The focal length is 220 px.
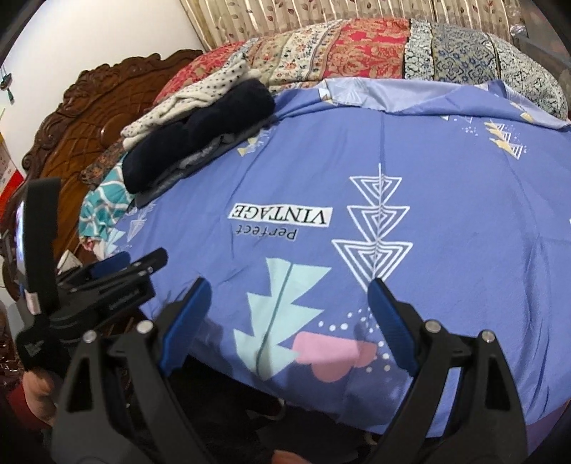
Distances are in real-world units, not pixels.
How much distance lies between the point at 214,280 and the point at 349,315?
18.4cm

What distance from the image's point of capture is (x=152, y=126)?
0.47 m

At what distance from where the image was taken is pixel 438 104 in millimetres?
363

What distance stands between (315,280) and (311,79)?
1.926 ft

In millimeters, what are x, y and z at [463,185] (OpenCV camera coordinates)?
(256, -59, 243)

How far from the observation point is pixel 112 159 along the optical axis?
2.130ft

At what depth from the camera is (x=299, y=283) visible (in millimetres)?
253

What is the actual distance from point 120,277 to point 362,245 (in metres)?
0.25

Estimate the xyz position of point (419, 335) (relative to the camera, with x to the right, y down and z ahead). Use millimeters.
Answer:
(51, 43, 67)

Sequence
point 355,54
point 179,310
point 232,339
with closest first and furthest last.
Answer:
point 179,310, point 232,339, point 355,54

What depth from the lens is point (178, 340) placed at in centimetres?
7.2

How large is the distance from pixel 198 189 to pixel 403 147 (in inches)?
17.23

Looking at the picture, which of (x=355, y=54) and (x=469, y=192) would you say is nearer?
(x=469, y=192)

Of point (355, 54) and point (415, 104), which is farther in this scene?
point (355, 54)

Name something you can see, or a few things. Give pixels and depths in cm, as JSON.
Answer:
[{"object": "cream dotted garment", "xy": [200, 89], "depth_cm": 48.6}, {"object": "dark fleece garment", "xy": [200, 135], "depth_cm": 49.7}, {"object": "sheet", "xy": [446, 215], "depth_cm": 23.2}]

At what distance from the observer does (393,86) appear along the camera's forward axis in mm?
438

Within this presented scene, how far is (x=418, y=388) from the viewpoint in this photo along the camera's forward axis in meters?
0.04

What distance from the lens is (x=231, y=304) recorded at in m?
0.26
